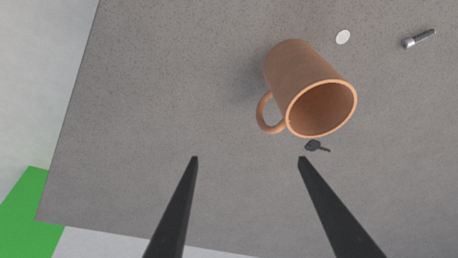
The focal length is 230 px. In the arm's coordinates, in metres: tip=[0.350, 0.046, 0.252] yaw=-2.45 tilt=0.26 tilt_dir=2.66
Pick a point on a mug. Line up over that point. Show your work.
Mug: at (298, 76)
Spot straight below the gripper: (219, 33)
Offset right in the image: about 0.075 m
Offset up in the image: about -0.018 m
Image right, in the arm's axes = (cos(yaw), sin(yaw)) = (cos(-2.45), sin(-2.45)) = (-0.770, -0.638)
Image up, in the arm's axes = (-sin(yaw), cos(yaw)) = (0.638, -0.770)
Move = offset right * image right + offset up * image up = 0.075 * (-0.770, -0.638) + (-0.018) * (0.638, -0.770) = (-0.069, -0.034) m
Goal = tip + move = (0.350, 0.046) + (-0.069, -0.034) = (0.281, 0.012) m
Distance to move = sqrt((-0.069)^2 + (-0.034)^2) = 0.077 m
Lined up before moving (within 0.02 m)? 0.077 >= 0.02, so no
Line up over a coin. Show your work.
Coin: at (342, 36)
Spot straight below the gripper: (219, 33)
Offset right in the image: about 0.164 m
Offset up in the image: about -0.009 m
Image right, in the arm's axes = (cos(yaw), sin(yaw)) = (cos(-2.45), sin(-2.45)) = (-0.770, -0.638)
Image up, in the arm's axes = (-sin(yaw), cos(yaw)) = (0.638, -0.770)
Move = offset right * image right + offset up * image up = 0.164 * (-0.770, -0.638) + (-0.009) * (0.638, -0.770) = (-0.132, -0.098) m
Goal = tip + move = (0.350, 0.046) + (-0.132, -0.098) = (0.218, -0.052) m
Distance to move = sqrt((-0.132)^2 + (-0.098)^2) = 0.164 m
Lined up before moving (within 0.02 m)? 0.164 >= 0.02, so no
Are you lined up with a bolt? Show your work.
Bolt: at (416, 39)
Spot straight below the gripper: (219, 33)
Offset right in the image: about 0.265 m
Offset up in the image: about -0.012 m
Image right, in the arm's axes = (cos(yaw), sin(yaw)) = (cos(-2.45), sin(-2.45)) = (-0.770, -0.638)
Image up, in the arm's axes = (-sin(yaw), cos(yaw)) = (0.638, -0.770)
Move = offset right * image right + offset up * image up = 0.265 * (-0.770, -0.638) + (-0.012) * (0.638, -0.770) = (-0.212, -0.160) m
Goal = tip + move = (0.350, 0.046) + (-0.212, -0.160) = (0.138, -0.114) m
Distance to move = sqrt((-0.212)^2 + (-0.160)^2) = 0.266 m
Lined up (within 0.02 m)? 0.266 >= 0.02, so no
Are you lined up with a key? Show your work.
Key: at (315, 146)
Spot straight below the gripper: (219, 33)
Offset right in the image: about 0.181 m
Offset up in the image: about -0.215 m
Image right, in the arm's axes = (cos(yaw), sin(yaw)) = (cos(-2.45), sin(-2.45)) = (-0.770, -0.638)
Image up, in the arm's axes = (-sin(yaw), cos(yaw)) = (0.638, -0.770)
Move = offset right * image right + offset up * image up = 0.181 * (-0.770, -0.638) + (-0.215) * (0.638, -0.770) = (-0.277, 0.050) m
Goal = tip + move = (0.350, 0.046) + (-0.277, 0.050) = (0.073, 0.096) m
Distance to move = sqrt((-0.277)^2 + 0.050^2) = 0.281 m
Lined up (within 0.02 m)? 0.281 >= 0.02, so no
